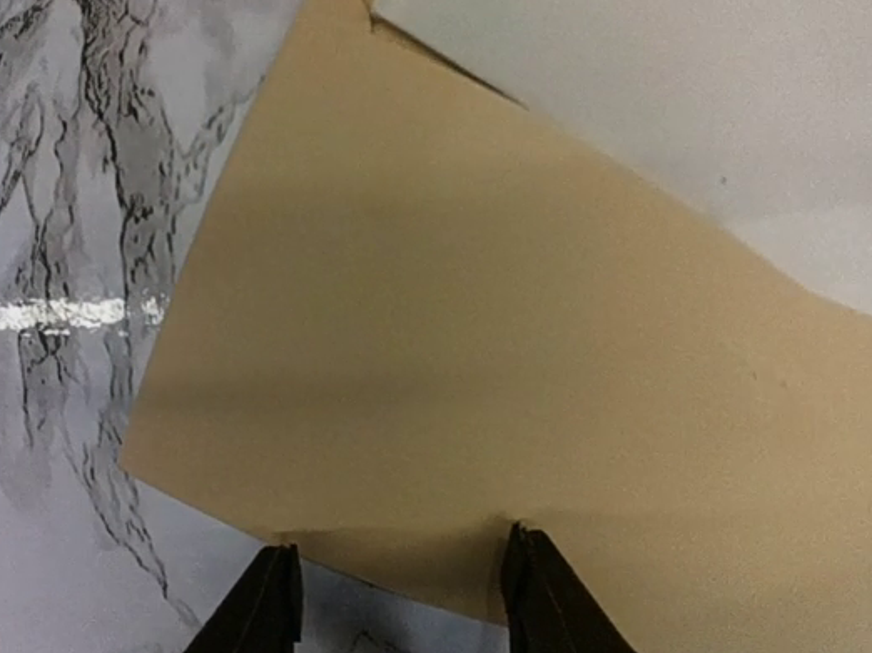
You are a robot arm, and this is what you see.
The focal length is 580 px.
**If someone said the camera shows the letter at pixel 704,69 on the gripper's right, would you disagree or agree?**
agree

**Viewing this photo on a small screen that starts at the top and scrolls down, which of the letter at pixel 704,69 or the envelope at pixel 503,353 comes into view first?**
the letter

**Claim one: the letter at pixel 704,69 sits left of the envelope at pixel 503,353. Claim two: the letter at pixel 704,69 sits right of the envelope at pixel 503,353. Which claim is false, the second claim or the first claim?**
the first claim

